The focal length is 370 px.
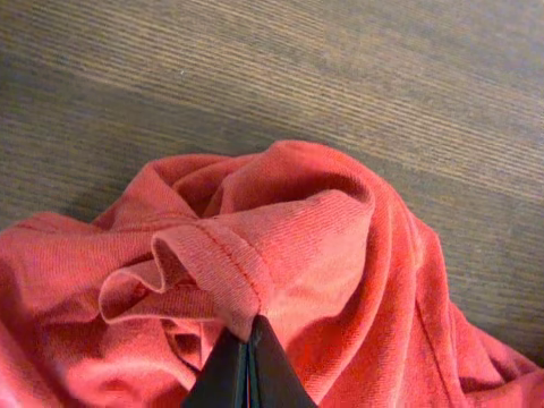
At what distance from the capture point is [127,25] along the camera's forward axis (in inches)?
6.28

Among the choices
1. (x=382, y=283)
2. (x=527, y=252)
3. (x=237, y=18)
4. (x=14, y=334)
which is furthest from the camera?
(x=527, y=252)

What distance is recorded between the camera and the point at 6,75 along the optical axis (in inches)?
5.61

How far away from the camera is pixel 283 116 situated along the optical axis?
172mm

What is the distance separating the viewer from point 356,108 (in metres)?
0.183

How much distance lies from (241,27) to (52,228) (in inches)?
4.81

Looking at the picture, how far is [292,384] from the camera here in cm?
6.1

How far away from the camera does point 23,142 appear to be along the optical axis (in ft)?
0.459

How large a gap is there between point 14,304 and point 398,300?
0.460ft

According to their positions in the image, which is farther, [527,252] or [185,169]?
[527,252]

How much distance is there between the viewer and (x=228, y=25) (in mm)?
173

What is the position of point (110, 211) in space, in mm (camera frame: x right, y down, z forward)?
(-61, 3, 136)

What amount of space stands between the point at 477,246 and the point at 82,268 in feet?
0.587

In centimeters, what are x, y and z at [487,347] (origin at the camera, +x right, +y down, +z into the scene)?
(10.0, 6.6, 17.5)

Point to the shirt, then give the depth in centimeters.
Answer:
(319, 227), 11.6 centimeters

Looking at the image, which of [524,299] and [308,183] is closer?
[308,183]

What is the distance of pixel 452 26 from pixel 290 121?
11.5cm

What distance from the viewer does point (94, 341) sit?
11.8cm
